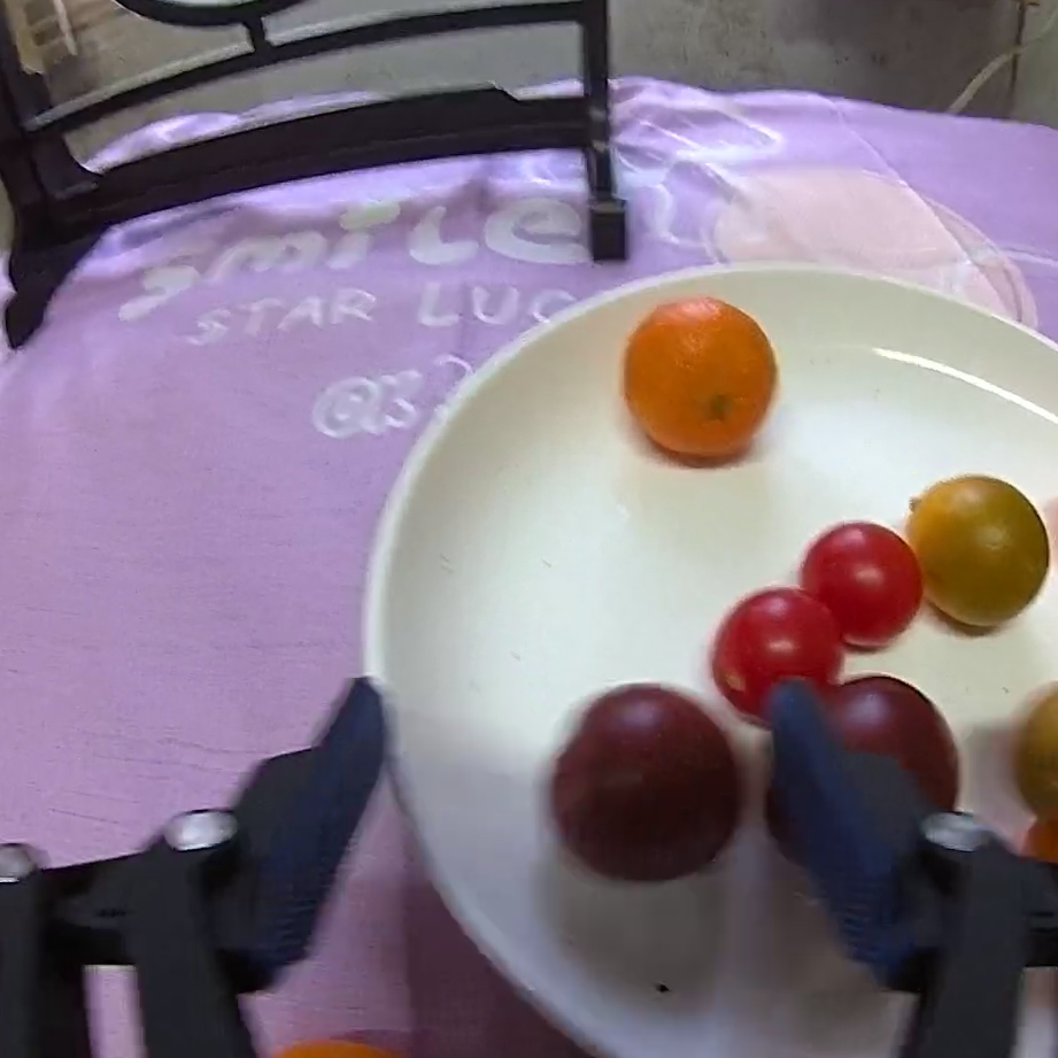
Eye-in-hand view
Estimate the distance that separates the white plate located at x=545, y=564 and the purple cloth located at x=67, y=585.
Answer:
Best guess: 164mm.
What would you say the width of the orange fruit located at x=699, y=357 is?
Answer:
About 43mm across.
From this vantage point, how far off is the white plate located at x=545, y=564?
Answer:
Its depth is about 187mm.
